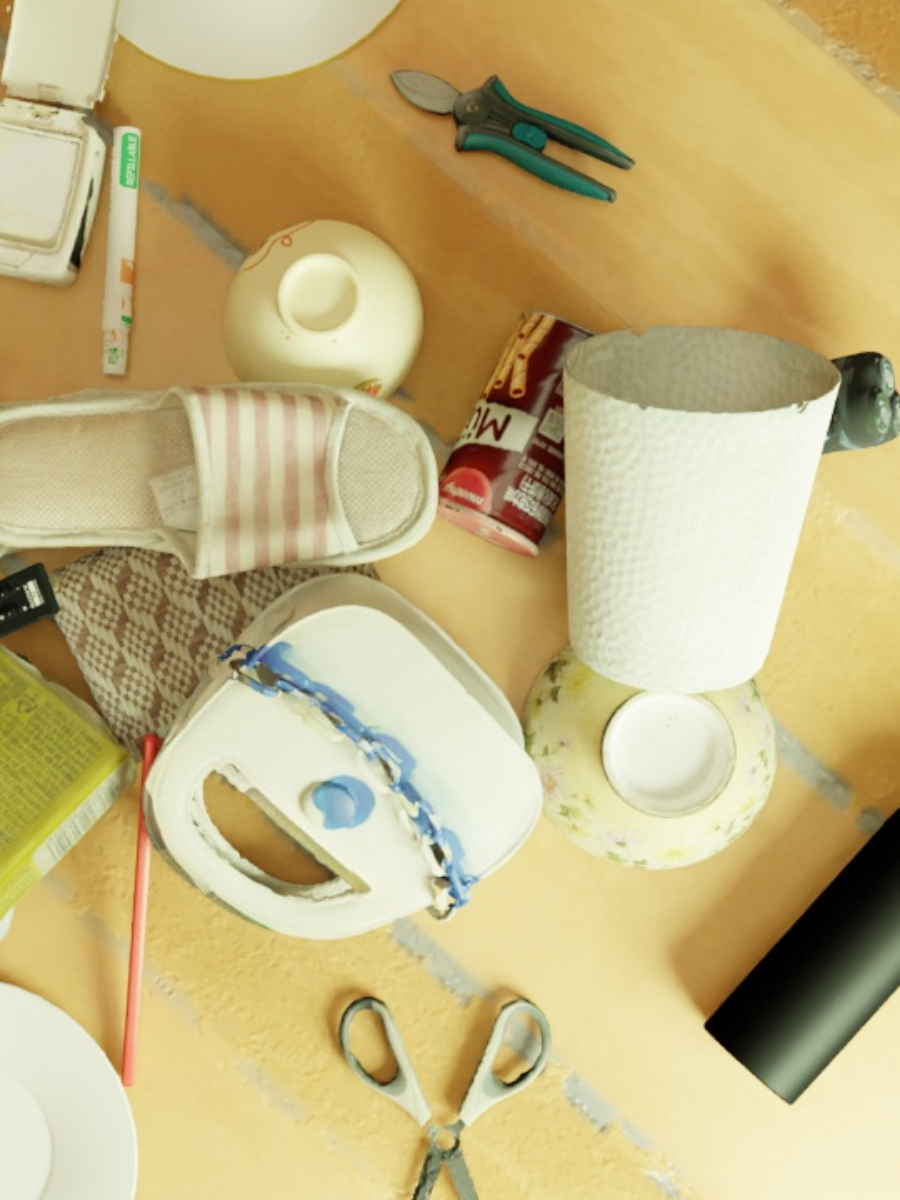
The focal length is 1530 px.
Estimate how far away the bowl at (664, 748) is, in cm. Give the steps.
Opposite edges: (527, 751), (776, 751)
Actual size: about 13.9 cm
Size in pixels = 776 - 527 = 249 px
Distance from the camera = focal length * actual size / size in pixels = 1530 * 13.9 / 249 = 85.4 cm
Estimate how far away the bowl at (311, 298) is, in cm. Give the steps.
Opposite edges: (225, 308), (422, 308)
Actual size: about 11.2 cm
Size in pixels = 422 - 225 = 197 px
Distance from the camera = focal length * actual size / size in pixels = 1530 * 11.2 / 197 = 87.0 cm
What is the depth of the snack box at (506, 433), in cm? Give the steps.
Opposite edges: (571, 322), (479, 537)
Actual size: about 13.1 cm
Size in pixels = sqrt((571 - 479)^2 + (537 - 322)^2) = 234 px
Distance from the camera = focal length * actual size / size in pixels = 1530 * 13.1 / 234 = 85.7 cm
